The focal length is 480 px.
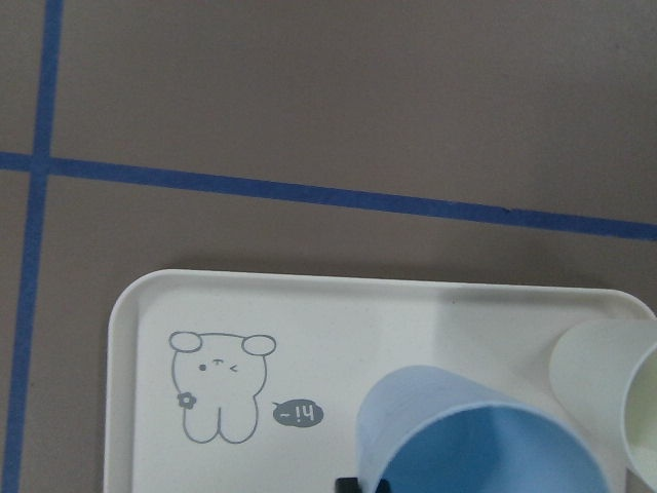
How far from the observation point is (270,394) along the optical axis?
0.27 m

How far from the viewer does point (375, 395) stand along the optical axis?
0.26 meters

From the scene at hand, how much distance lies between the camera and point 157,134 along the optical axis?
0.887ft

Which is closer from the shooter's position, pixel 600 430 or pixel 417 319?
pixel 600 430

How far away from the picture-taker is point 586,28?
10.75 inches

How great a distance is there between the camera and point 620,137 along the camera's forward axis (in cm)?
27.4

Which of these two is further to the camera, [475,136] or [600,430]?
[475,136]

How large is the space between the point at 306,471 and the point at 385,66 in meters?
0.23

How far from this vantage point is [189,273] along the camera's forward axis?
260 millimetres

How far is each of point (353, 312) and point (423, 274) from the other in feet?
0.15

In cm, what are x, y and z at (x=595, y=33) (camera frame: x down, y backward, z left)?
(-12.4, -27.3, -15.4)

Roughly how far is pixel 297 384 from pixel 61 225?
0.16m

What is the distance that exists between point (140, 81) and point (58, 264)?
0.11m

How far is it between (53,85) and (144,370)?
16.9cm

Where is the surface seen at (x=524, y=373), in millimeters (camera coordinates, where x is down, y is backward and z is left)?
(70, -270, -110)

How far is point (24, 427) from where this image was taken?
269 mm

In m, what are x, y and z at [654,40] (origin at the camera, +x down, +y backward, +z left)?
(-0.121, -0.274, -0.188)

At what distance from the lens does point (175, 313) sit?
0.27 meters

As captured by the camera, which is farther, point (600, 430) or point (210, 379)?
point (210, 379)

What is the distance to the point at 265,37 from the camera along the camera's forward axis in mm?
271

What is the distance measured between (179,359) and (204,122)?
13.4 cm
